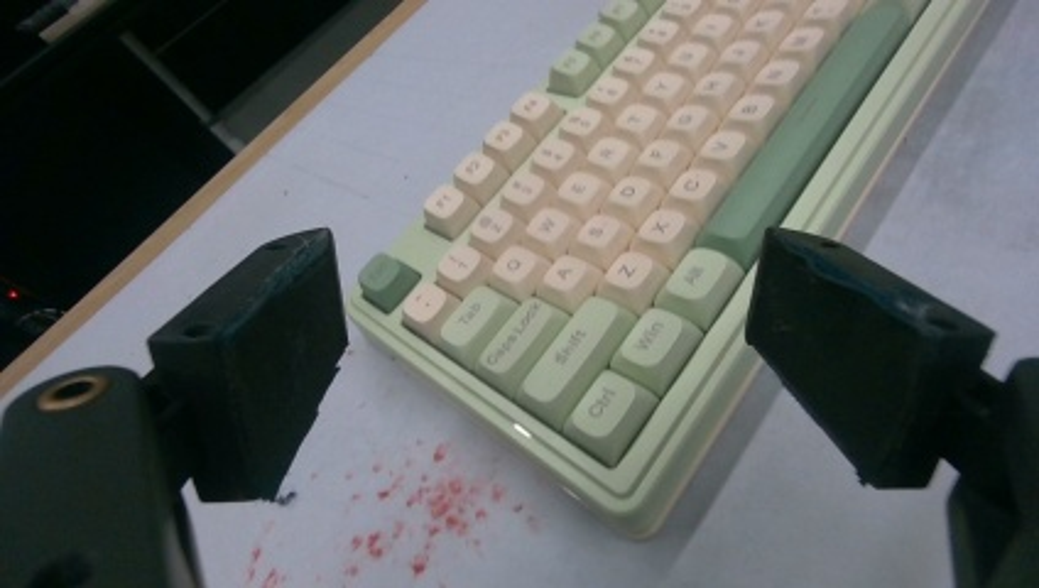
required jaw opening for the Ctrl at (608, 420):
1.6 centimeters.
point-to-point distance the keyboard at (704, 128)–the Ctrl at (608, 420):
11.2 centimeters.
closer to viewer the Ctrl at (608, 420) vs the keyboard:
The Ctrl.
